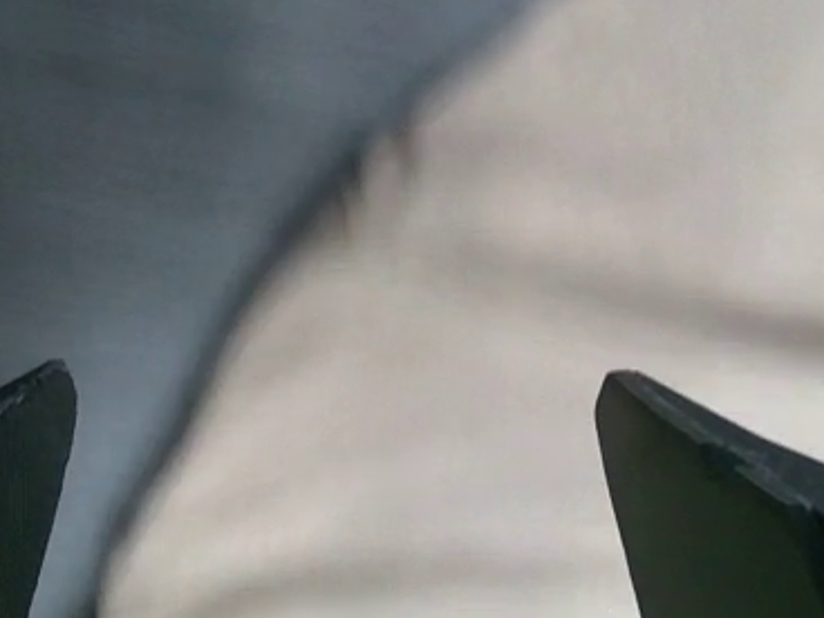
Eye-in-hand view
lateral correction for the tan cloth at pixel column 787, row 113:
Right by 11.2 cm
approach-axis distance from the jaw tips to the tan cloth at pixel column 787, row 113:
9.0 cm
